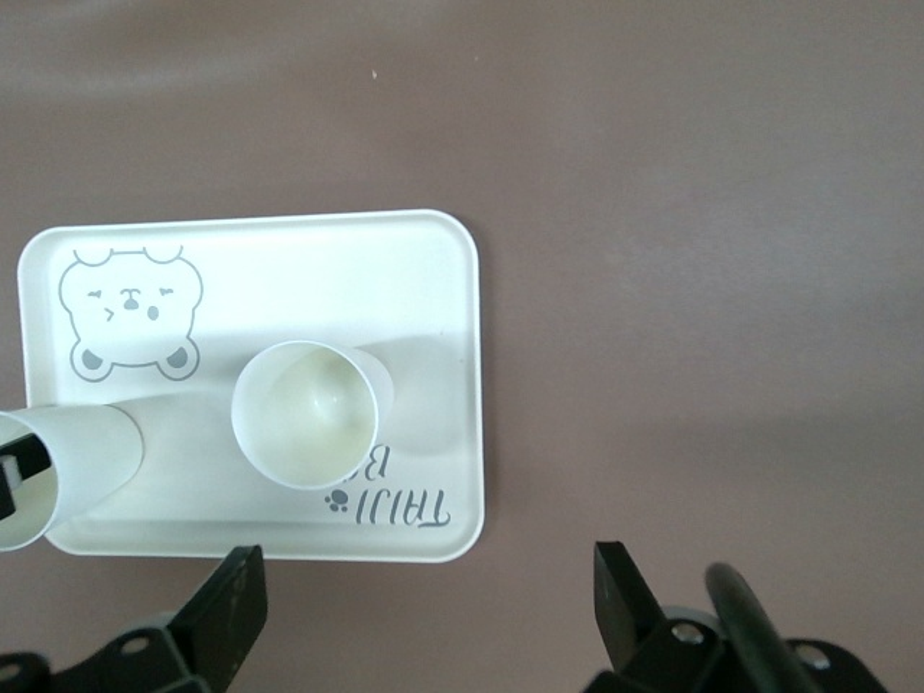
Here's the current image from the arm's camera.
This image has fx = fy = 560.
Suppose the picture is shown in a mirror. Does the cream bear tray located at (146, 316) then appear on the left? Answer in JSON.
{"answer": "no"}
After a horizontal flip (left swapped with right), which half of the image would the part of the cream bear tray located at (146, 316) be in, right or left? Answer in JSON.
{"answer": "right"}
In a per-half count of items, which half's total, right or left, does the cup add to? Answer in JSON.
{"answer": "left"}
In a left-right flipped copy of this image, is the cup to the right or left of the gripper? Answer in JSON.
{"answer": "right"}
